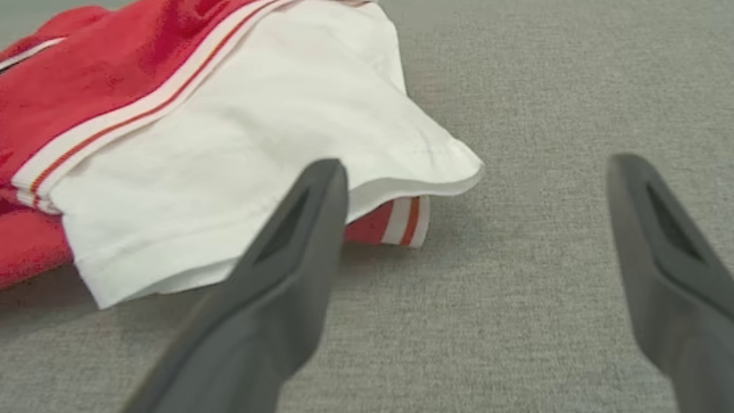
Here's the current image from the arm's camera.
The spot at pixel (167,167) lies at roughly 0.23 metres from the camera.
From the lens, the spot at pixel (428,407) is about 0.20 metres away.
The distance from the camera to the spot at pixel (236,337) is 0.08 metres.
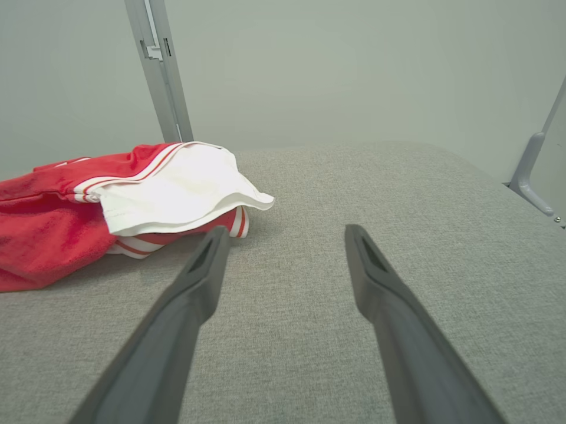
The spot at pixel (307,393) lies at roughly 0.17 metres from the camera.
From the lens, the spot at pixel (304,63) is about 0.67 metres away.
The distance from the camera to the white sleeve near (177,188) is 0.23 metres.
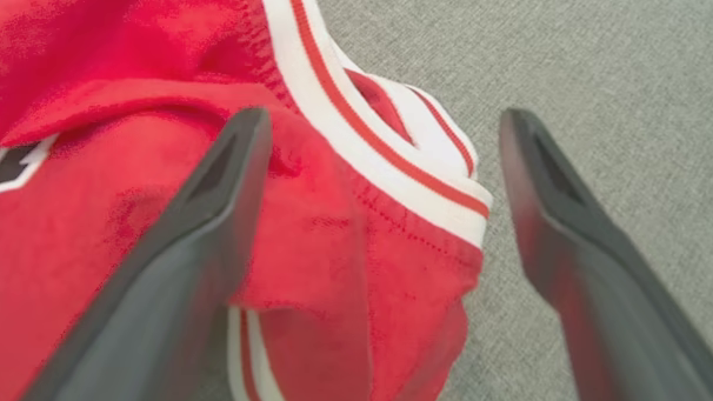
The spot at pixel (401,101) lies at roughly 0.18 metres from the camera.
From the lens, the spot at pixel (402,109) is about 0.17 metres away.
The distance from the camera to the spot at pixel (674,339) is 0.07 metres.
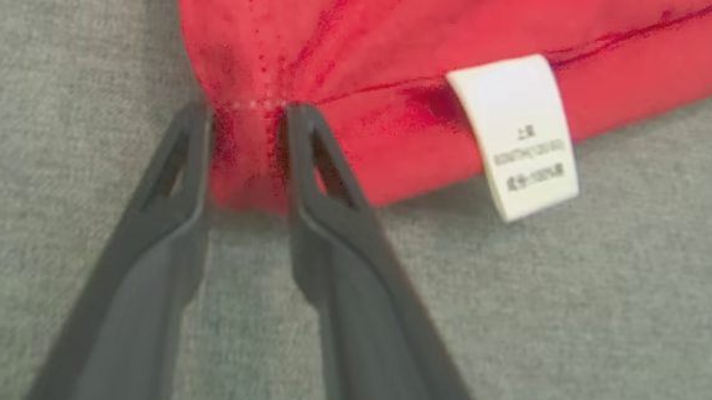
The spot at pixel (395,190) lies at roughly 0.13 metres from the camera.
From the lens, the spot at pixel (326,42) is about 0.13 metres away.
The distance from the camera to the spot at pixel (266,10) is 0.13 metres.
